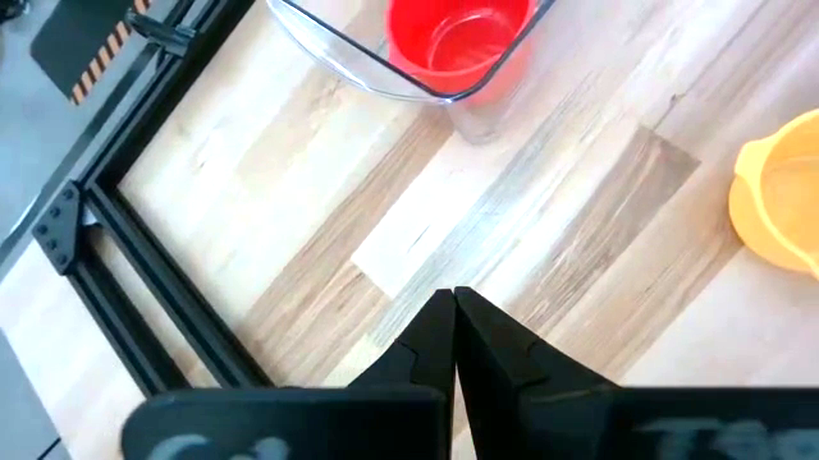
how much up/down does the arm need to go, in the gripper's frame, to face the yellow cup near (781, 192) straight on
Looks like 1 mm up.

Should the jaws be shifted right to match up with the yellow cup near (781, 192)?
Yes

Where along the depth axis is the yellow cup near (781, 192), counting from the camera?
Maybe 222 mm.

